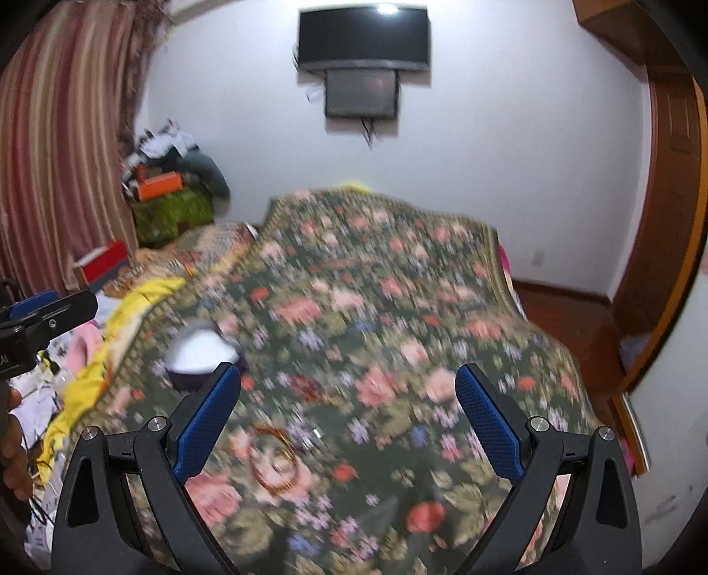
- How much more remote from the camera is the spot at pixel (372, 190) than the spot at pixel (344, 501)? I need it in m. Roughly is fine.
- About 1.4 m
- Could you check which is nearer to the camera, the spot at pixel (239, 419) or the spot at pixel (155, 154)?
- The spot at pixel (239, 419)
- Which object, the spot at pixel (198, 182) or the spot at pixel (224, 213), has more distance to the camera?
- The spot at pixel (224, 213)
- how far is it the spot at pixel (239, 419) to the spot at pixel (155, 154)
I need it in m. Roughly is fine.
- About 1.7 m
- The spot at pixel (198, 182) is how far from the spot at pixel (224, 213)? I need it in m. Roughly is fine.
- About 0.3 m
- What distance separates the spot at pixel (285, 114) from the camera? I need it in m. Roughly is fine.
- About 1.4 m
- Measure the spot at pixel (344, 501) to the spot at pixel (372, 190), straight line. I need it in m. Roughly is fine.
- About 1.6 m
